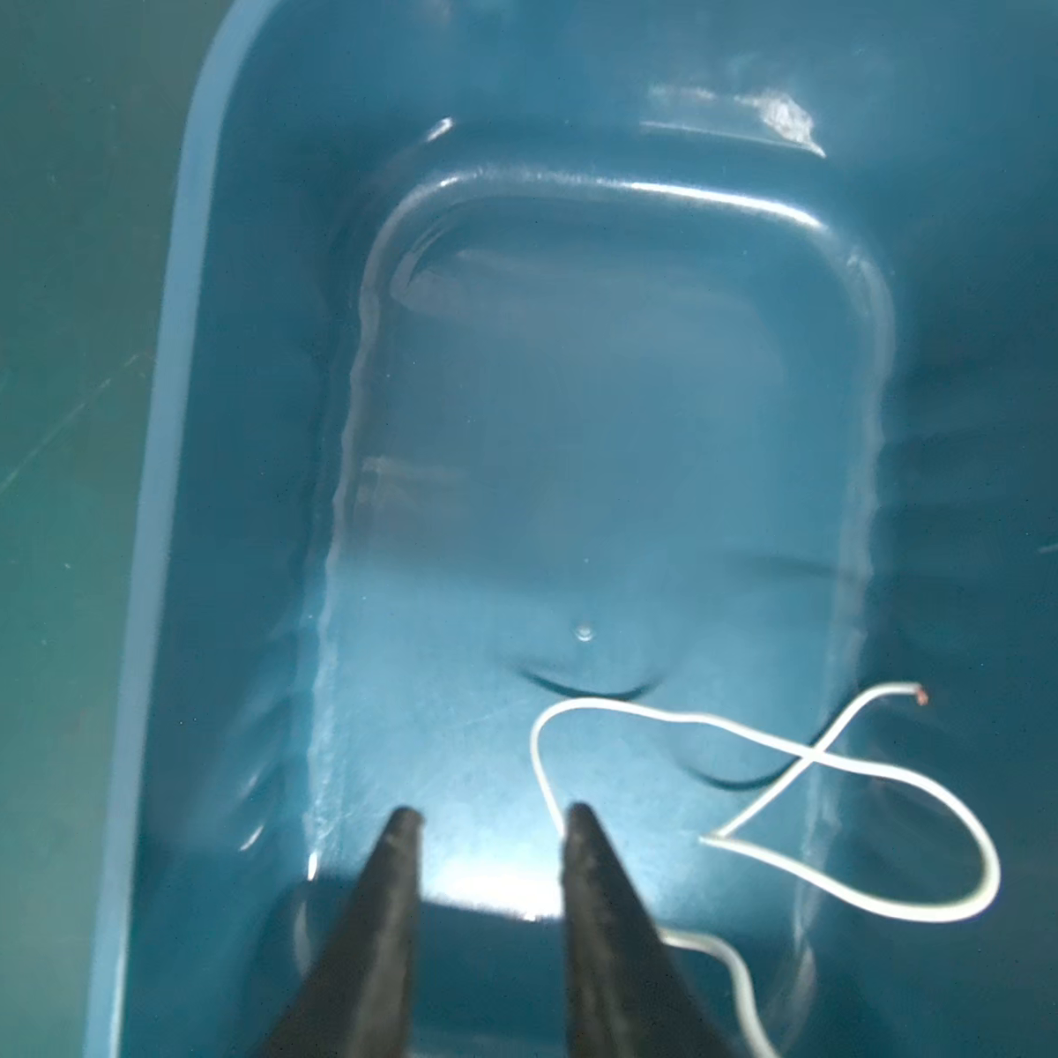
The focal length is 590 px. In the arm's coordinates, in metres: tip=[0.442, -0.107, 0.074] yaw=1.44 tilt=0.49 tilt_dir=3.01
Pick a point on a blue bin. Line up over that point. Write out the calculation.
Blue bin: pixel (695, 339)
Spot straight below the gripper: (490, 724)
Gap right in the image ≈ 0.053 m
Gap up in the image ≈ 0.092 m
Image right, in the arm's axes = (cos(yaw), sin(yaw)) = (cos(1.44), sin(1.44)) = (0.130, 0.991)
Image up, in the arm's axes = (-sin(yaw), cos(yaw)) = (-0.991, 0.130)
Move = gap right × image right + gap up × image up = 0.053 × (0.130, 0.991) + 0.092 × (-0.991, 0.130) = (-0.084, 0.064) m
Goal = tip + move = (0.442, -0.107) + (-0.084, 0.064) = (0.358, -0.043) m
Length of the move = √((-0.084)² + 0.064²) = 0.106 m
Already lined up (within 0.02 m)? 0.106 ≥ 0.02, so no
